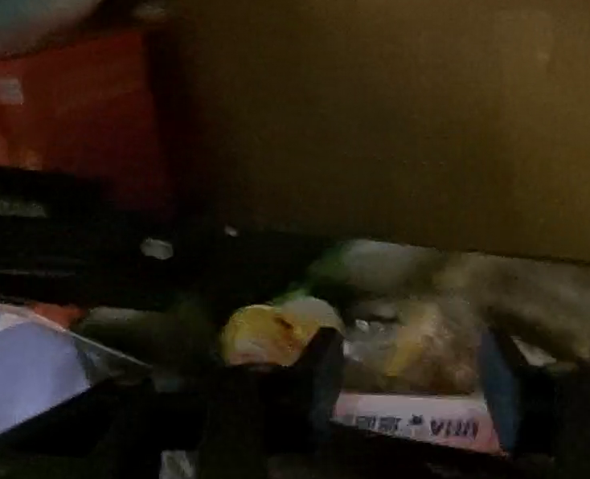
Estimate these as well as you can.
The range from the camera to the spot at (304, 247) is 289 millimeters.
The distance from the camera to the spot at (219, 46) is 375 millimeters.
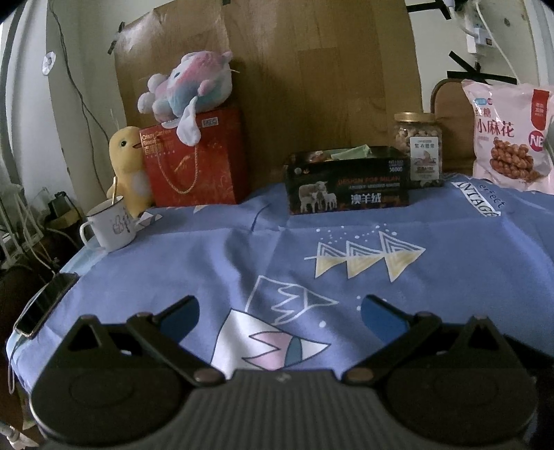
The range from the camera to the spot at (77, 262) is 384 millimeters.
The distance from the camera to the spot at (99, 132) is 570 millimeters.
